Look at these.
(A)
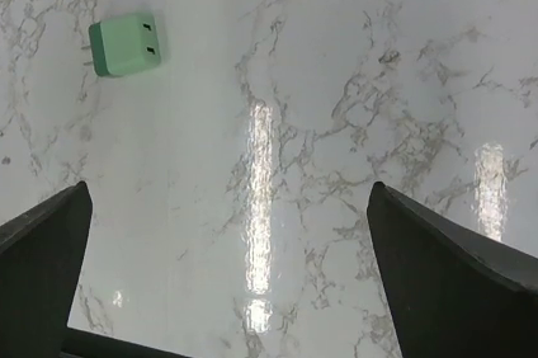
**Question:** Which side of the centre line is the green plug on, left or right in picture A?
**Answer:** left

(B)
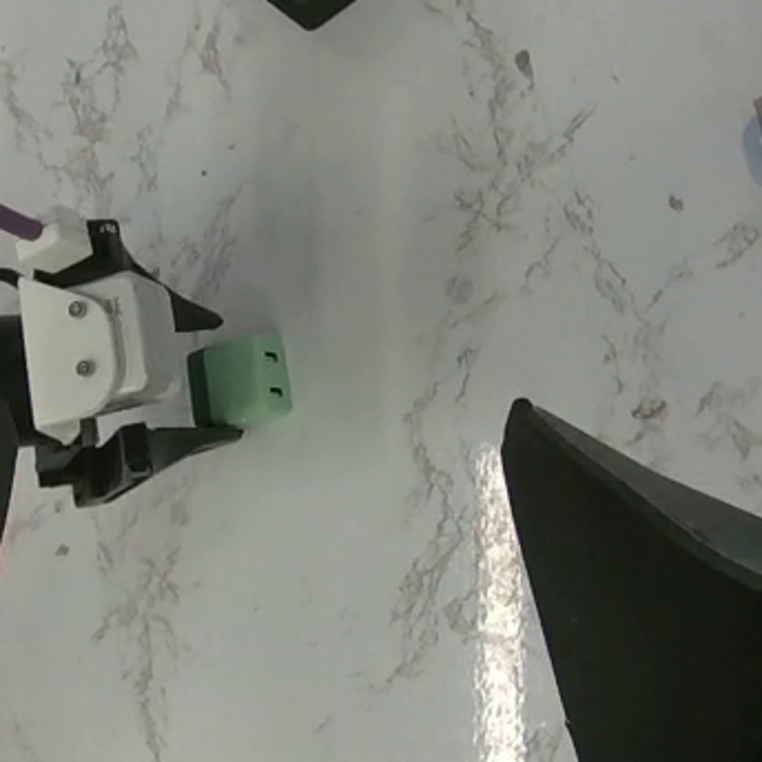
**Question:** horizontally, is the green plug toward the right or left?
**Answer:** left

